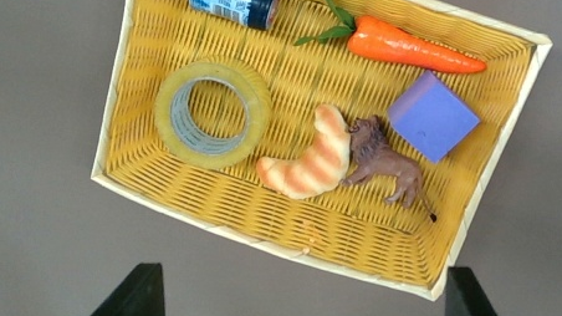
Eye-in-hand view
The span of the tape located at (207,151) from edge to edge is 0.117 meters.
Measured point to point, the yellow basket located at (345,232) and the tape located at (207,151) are 0.175 meters apart.
